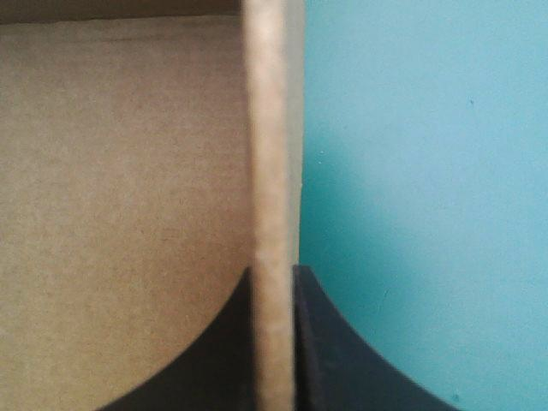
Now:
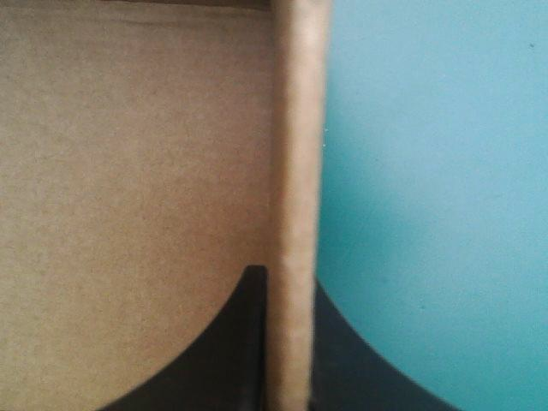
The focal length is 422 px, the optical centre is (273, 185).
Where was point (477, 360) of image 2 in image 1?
[427, 335]
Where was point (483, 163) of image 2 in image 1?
[433, 181]
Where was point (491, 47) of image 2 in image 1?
[440, 100]
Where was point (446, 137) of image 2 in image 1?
[406, 161]
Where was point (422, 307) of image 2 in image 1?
[385, 289]
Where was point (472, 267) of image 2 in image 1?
[424, 260]
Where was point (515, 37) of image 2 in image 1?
[457, 93]
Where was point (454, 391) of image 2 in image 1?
[408, 361]
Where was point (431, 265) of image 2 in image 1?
[392, 256]
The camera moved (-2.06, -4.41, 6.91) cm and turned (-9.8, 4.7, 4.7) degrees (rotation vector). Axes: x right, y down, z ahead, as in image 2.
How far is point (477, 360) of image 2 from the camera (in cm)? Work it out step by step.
Match in image 1: (427, 335)
Lens distortion: small
With the camera's turn undone = (427, 335) rotated by (9.8, -4.7, -4.7) degrees = (391, 244)
Parallax in y = 244 - 360 = -116 px
Pixels from centre = 244 - 185 = 59 px
Depth = (focal length * move down - pixels from centre * move ahead) / parallax = (422 * (-4.41) - 59 * 6.91) / (-116) = (-1861.02 - 407.69) / (-116) = -2268.71 / (-116) = 19.6 cm
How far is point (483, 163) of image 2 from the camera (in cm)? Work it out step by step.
Match in image 1: (433, 181)
Lens distortion: small
With the camera's turn undone = (433, 181) rotated by (9.8, -4.7, -4.7) degrees = (393, 97)
Parallax in x = 393 - 483 = -90 px
Pixels from centre = 393 - 273 = 120 px
Depth = (focal length * move right - pixels from centre * move ahead) / parallax = (422 * (-2.06) - 120 * 6.91) / (-90) = (-869.32 - 829.2) / (-90) = -1698.52 / (-90) = 18.9 cm
